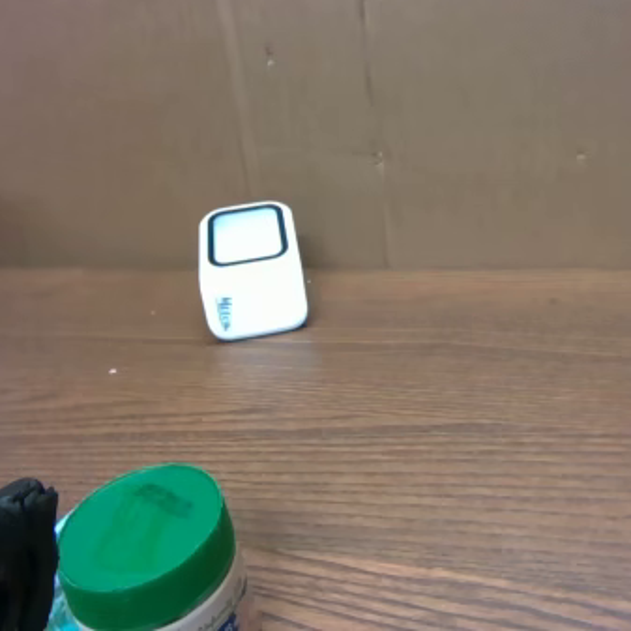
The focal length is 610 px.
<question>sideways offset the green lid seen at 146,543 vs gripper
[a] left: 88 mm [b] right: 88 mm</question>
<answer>[a]</answer>
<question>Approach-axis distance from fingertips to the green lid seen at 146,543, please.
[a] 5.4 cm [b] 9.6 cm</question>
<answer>[b]</answer>
